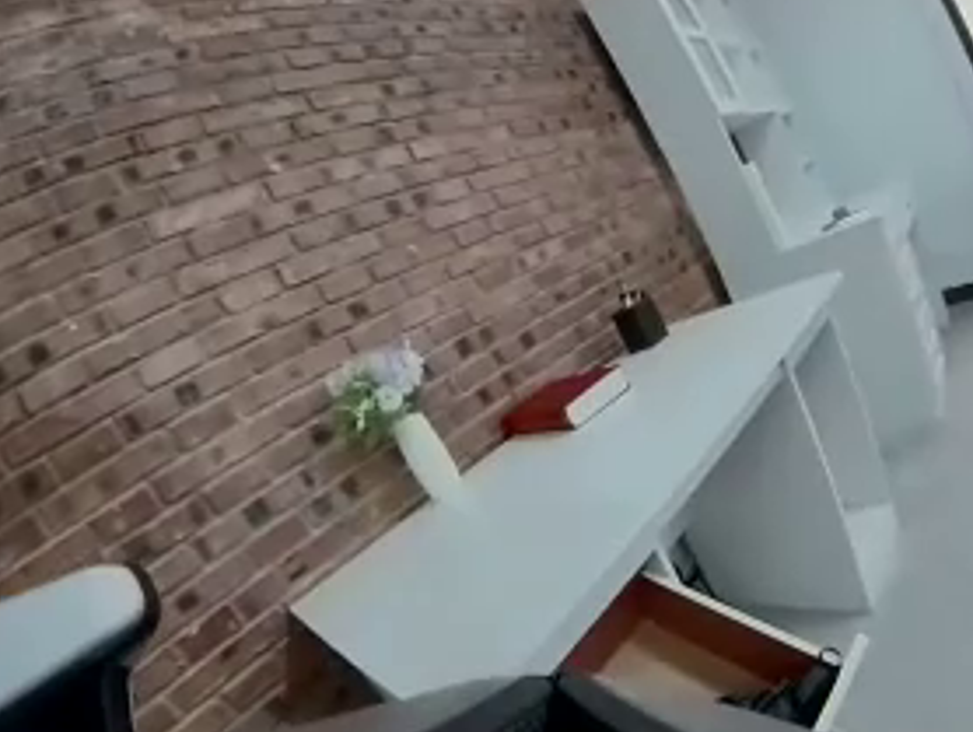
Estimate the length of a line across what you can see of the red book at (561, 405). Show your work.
Real size ≈ 27.8 cm
Edges: (507, 428), (624, 381)
Size in the image = √((624 - 507)² + (428 - 381)²) = 126 px
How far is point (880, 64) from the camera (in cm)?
206.1
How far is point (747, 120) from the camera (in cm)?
192.5
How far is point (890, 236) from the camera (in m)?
1.50
